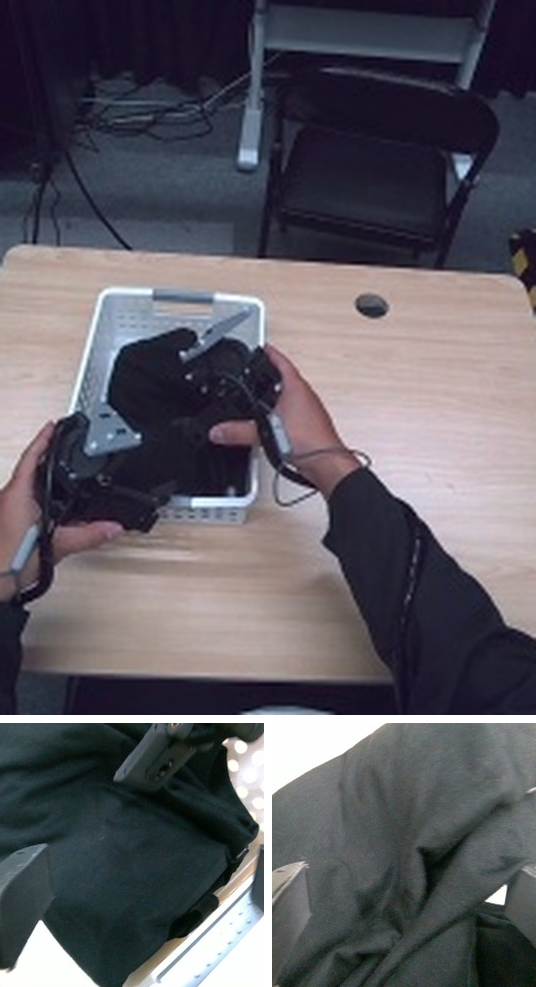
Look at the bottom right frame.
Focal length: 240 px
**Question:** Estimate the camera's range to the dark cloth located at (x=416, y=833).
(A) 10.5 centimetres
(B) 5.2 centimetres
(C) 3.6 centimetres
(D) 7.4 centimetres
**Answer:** A

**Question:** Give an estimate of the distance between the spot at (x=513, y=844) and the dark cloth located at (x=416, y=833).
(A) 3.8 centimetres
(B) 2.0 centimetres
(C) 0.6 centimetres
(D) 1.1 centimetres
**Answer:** A

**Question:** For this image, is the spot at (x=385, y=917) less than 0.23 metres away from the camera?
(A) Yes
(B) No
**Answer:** A

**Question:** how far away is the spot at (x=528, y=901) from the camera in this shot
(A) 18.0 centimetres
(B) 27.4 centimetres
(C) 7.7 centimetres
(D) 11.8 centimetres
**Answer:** C

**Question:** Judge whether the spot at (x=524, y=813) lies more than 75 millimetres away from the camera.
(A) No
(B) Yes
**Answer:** B

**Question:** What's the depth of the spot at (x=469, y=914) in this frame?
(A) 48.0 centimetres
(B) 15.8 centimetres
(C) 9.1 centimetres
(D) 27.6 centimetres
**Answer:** C

